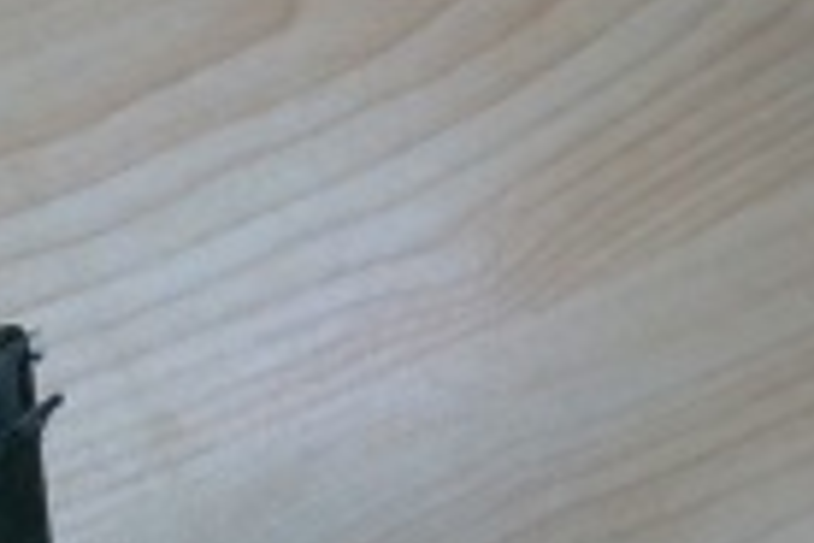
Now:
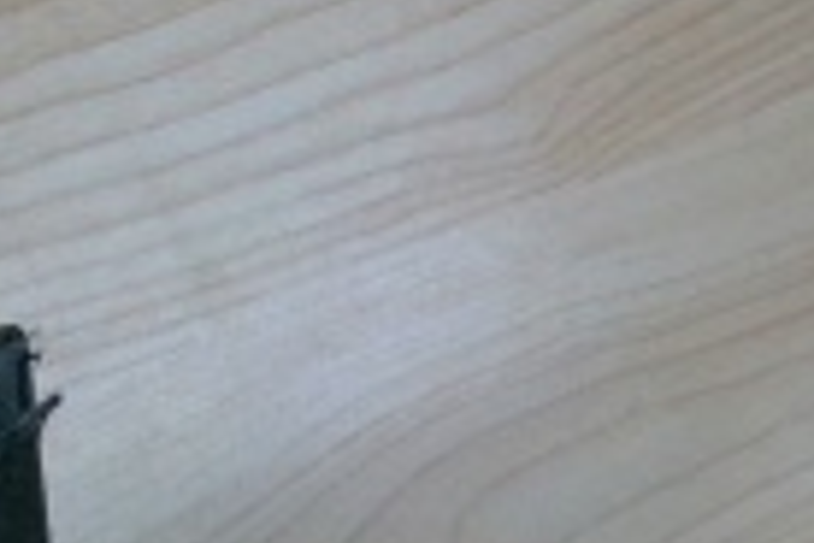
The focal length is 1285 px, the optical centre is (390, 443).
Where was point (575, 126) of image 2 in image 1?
[520, 259]
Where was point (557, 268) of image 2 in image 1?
[504, 404]
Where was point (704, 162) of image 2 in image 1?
[647, 289]
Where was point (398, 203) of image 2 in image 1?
[348, 346]
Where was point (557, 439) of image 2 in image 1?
out of view
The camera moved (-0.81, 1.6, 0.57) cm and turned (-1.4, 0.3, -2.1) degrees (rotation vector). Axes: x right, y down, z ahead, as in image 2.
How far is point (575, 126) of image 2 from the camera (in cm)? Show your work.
Match in image 1: (520, 259)
Lens distortion: small
With the camera's turn undone = (520, 259) rotated by (1.4, -0.3, 2.1) degrees = (521, 232)
Disparity in y = 232 - 126 = 106 px
Pixels from centre = 232 - 443 = -211 px
Depth = (focal length * move down - pixels from centre * move ahead) / disparity = (1285 * 1.6 - (-211) * 0.57) / 106 = (2056 - (-120.27)) / 106 = 2176.27 / 106 = 20.5 cm
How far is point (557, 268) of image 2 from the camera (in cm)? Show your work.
Match in image 1: (504, 404)
Lens distortion: small
With the camera's turn undone = (504, 404) rotated by (1.4, -0.3, 2.1) degrees = (499, 377)
Disparity in y = 377 - 268 = 109 px
Pixels from centre = 377 - 443 = -66 px
Depth = (focal length * move down - pixels from centre * move ahead) / disparity = (1285 * 1.6 - (-66) * 0.57) / 109 = (2056 - (-37.62)) / 109 = 2093.62 / 109 = 19.2 cm
